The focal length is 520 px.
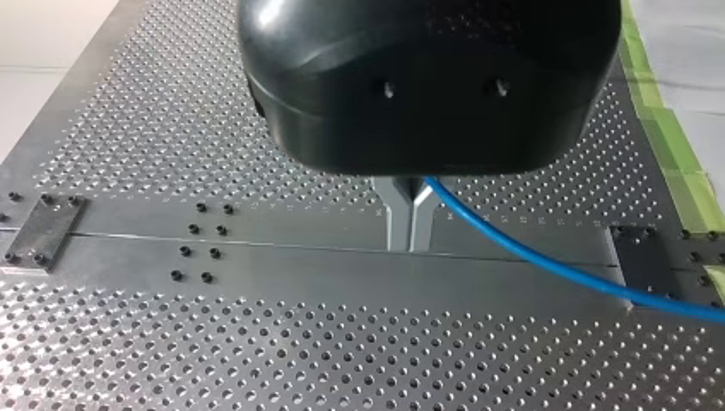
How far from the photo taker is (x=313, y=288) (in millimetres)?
513

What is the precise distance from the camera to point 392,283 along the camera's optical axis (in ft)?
1.701

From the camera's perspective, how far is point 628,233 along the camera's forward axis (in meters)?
0.557

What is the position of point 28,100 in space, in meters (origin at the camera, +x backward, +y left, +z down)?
(-1.747, 1.142, -0.407)

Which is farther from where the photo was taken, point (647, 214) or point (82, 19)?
point (82, 19)

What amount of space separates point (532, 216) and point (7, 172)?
1.991 feet

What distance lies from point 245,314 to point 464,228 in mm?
245

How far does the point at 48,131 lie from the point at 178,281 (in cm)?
30.8

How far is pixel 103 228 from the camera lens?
0.557 metres

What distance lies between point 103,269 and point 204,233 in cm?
10.2

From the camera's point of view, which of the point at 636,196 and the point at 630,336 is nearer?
the point at 630,336

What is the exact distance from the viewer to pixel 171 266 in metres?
0.529

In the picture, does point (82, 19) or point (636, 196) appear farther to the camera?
point (82, 19)

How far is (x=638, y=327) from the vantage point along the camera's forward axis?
49.2 centimetres

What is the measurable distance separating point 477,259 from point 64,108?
564 millimetres

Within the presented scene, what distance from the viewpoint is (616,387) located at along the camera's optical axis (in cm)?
45.5

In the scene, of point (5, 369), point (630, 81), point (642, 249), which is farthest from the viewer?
point (630, 81)

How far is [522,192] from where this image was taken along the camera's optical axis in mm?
600

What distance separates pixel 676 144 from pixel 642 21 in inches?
11.95

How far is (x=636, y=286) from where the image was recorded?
1.691 feet

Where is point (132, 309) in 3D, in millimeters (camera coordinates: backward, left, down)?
(-497, 225, 83)

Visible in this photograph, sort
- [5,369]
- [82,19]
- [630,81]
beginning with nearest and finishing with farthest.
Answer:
1. [5,369]
2. [630,81]
3. [82,19]

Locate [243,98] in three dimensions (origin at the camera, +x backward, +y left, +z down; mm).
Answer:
(-703, 169, -166)
